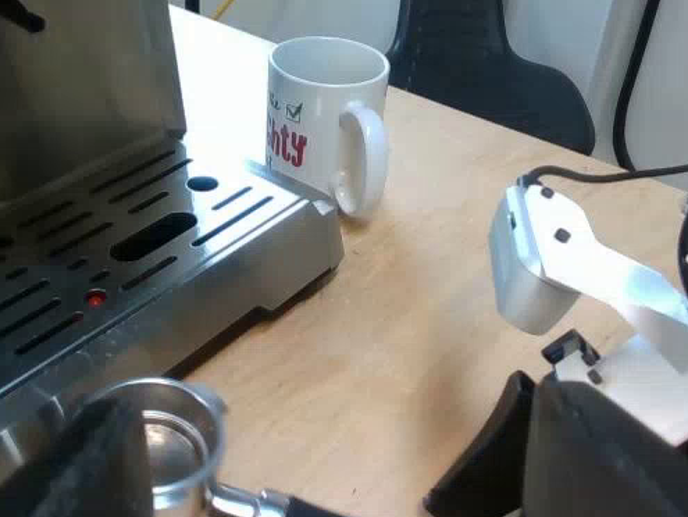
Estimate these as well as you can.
**How far would I have to move to get from the tabletop at (445, 313) to the espresso machine at (14, 118) in a straight line?
a: 26.4 cm b: 5.0 cm c: 8.8 cm d: 15.2 cm**
a

**Determine whether the espresso machine at (14, 118) or pixel (662, 42) is closer to the camera.
a: pixel (662, 42) b: the espresso machine at (14, 118)**
b

**Say whether the metal holder at (174, 455) is located less than 50 cm from the camera that shot this.
a: Yes b: No**
a

**Is the white mug at (320, 118) or is the black chair at (487, 35) the farther one from the camera?
a: the black chair b: the white mug**
a

**What's the range from the camera to the tabletop at (445, 313)?
a: 88.0 cm b: 267.4 cm c: 50.5 cm d: 153.4 cm**
c

**I'd like the distance from the camera to pixel (298, 202).
a: 48.2 cm b: 104.3 cm**
a

